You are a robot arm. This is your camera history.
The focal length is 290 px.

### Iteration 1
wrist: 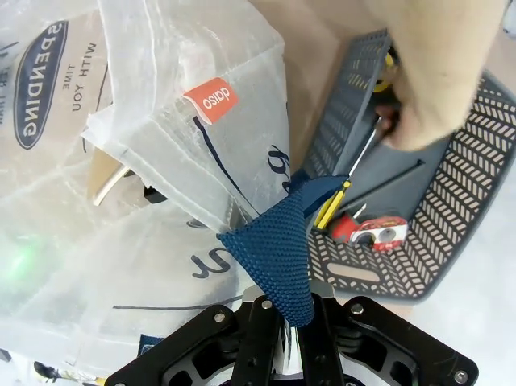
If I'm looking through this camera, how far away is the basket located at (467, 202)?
12.3 inches

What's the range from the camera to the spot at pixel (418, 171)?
15.2 inches


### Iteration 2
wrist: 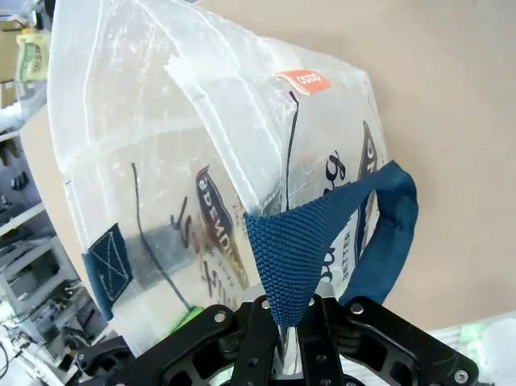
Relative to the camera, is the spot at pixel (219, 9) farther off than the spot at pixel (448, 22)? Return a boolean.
true

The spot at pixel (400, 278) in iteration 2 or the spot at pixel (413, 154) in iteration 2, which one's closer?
the spot at pixel (413, 154) in iteration 2

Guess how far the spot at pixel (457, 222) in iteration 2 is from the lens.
14.0 inches


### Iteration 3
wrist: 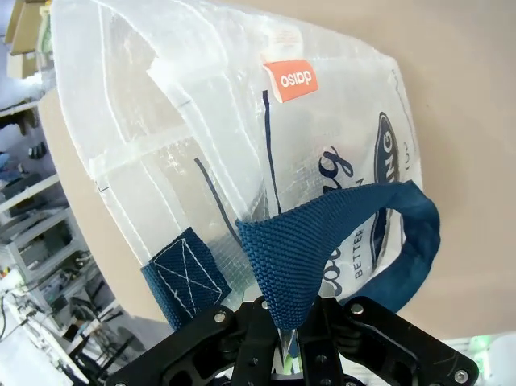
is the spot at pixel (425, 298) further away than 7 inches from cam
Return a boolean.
true

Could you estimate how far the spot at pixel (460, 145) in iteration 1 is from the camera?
13.4 inches


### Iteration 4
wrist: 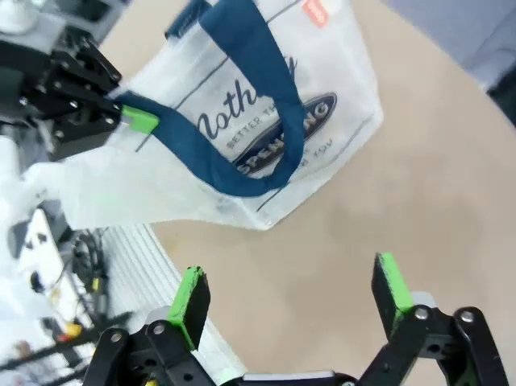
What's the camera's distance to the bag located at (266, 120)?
11.1 inches

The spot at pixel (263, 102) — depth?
10.4 inches

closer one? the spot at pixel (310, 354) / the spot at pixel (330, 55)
the spot at pixel (330, 55)

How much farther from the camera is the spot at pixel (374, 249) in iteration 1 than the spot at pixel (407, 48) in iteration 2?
4.9 inches

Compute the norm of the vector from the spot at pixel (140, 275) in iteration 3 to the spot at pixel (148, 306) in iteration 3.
3.8 inches

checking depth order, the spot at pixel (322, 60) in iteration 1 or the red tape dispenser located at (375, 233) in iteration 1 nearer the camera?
the spot at pixel (322, 60) in iteration 1

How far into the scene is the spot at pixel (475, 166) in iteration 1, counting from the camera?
12.1 inches

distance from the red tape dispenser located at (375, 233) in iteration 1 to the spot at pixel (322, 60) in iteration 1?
10.1 inches

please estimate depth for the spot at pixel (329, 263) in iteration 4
16.8 inches

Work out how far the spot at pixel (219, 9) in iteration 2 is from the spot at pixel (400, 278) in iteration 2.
18.8 inches

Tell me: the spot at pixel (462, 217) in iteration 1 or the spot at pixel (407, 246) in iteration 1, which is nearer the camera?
the spot at pixel (462, 217) in iteration 1

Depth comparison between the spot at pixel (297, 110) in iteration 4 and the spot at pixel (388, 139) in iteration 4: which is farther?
the spot at pixel (388, 139) in iteration 4

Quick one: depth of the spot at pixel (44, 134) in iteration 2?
19.2 inches

